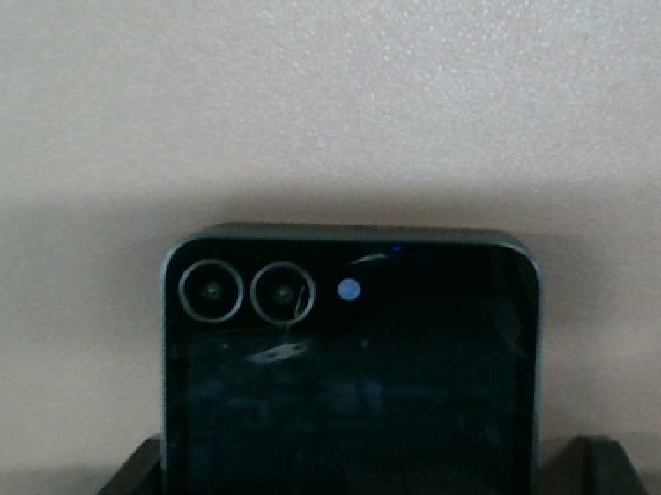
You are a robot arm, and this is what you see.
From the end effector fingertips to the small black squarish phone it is 4.9 centimetres.
